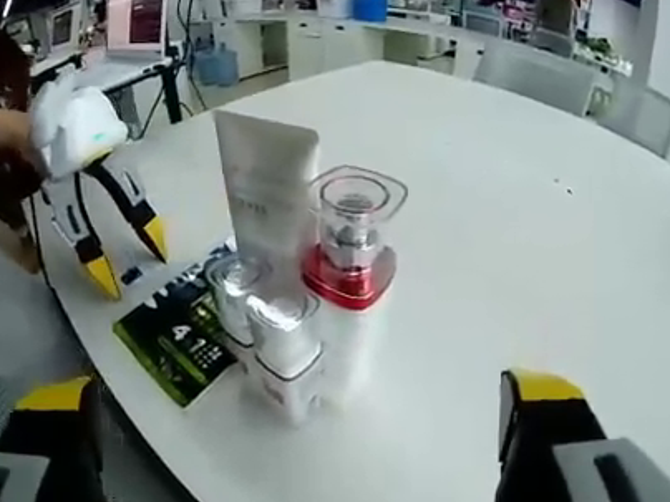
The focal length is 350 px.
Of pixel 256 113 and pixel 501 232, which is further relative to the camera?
pixel 256 113

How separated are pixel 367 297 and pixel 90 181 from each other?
0.53 meters

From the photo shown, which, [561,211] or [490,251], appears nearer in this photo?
[490,251]

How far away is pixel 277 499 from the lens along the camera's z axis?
177mm

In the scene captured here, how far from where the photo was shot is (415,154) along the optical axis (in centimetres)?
52.6

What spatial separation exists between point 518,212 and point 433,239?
145mm

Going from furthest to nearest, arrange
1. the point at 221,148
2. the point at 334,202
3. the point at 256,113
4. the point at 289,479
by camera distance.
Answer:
the point at 256,113, the point at 289,479, the point at 221,148, the point at 334,202

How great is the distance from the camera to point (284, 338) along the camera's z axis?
0.494 ft

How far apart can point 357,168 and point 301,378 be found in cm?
37.5

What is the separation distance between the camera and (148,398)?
0.722ft

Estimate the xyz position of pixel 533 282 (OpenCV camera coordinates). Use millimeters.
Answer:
(208, 36, 324)

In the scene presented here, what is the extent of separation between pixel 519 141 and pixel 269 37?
3.67 meters

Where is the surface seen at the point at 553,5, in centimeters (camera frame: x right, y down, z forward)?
(240.7, -247.8, 245.6)

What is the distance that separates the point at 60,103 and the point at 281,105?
564 mm

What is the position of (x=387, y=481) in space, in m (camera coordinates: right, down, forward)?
(0.037, 0.149, 0.189)

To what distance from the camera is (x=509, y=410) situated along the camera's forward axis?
8.4cm

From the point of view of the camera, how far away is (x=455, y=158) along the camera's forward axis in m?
0.52

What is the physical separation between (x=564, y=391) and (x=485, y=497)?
159 millimetres

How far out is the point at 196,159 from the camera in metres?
0.50

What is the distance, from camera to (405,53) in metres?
3.07

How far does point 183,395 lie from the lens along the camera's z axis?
0.23m

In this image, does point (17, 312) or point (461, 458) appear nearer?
point (461, 458)

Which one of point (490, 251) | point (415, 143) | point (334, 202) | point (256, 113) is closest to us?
point (334, 202)
